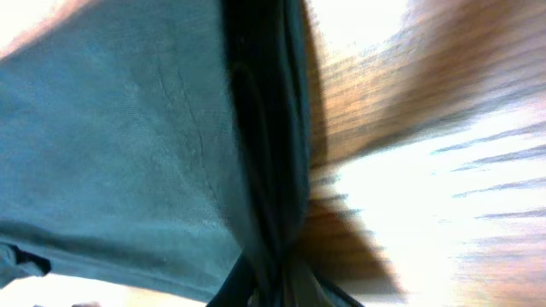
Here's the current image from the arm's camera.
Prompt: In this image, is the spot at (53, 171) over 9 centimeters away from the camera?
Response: Yep.

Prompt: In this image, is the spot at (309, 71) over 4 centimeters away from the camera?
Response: Yep.

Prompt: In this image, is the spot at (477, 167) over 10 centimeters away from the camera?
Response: Nope.

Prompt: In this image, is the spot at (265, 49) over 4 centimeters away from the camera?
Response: Yep.

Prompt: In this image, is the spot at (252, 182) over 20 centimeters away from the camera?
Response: Nope.

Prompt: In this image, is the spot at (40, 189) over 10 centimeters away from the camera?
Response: Yep.

